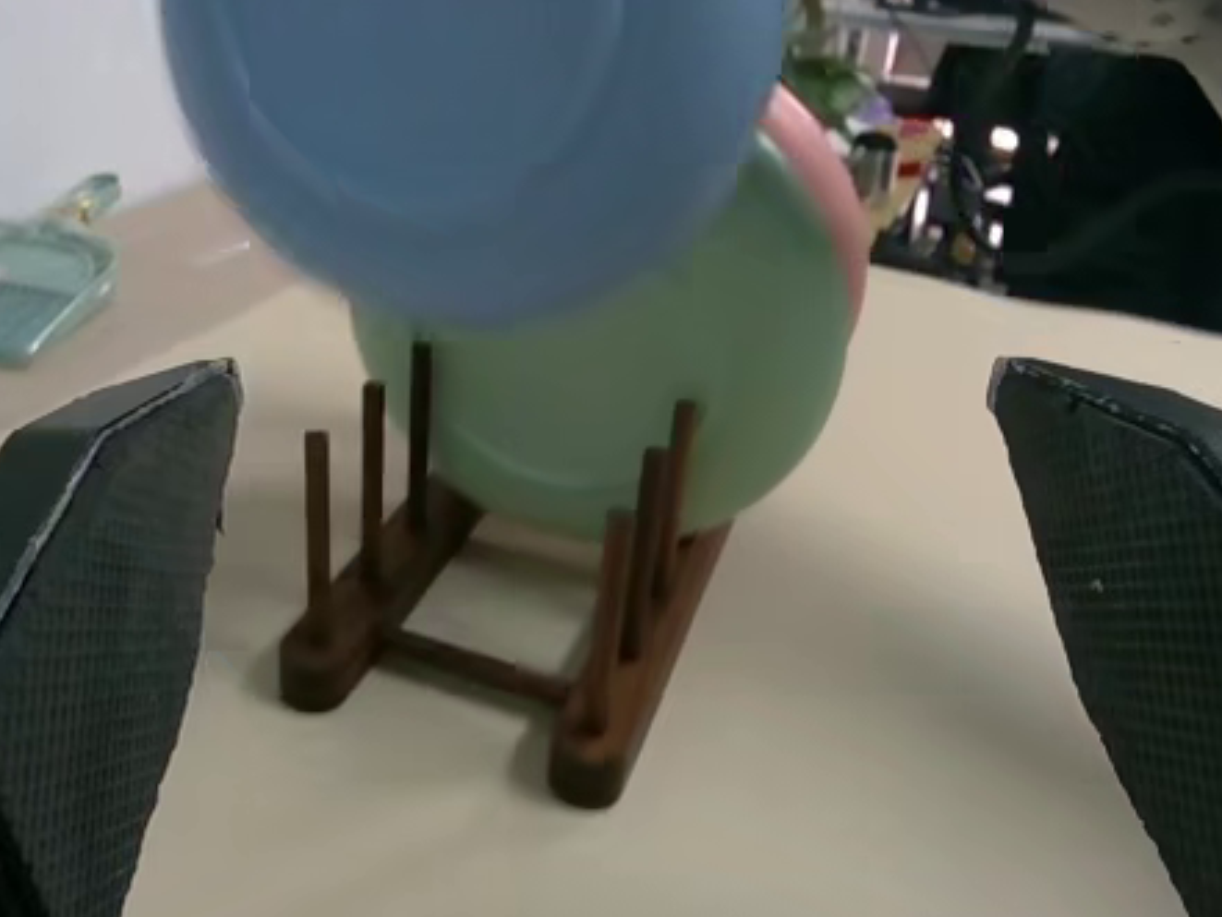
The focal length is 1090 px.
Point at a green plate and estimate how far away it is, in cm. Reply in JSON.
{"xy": [550, 408], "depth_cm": 40.6}
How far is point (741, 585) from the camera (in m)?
0.42
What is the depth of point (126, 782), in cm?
7.4
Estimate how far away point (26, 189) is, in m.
0.75
